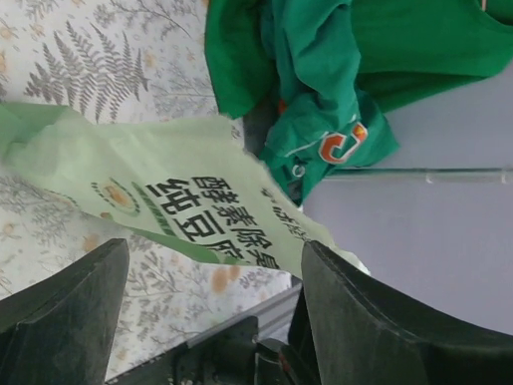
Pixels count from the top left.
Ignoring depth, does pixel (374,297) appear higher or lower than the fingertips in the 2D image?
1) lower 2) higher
1
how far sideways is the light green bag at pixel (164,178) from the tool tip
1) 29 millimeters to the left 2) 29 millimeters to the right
1
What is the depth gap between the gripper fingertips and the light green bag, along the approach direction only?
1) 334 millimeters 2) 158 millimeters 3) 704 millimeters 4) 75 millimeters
4
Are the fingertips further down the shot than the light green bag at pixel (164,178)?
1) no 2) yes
2
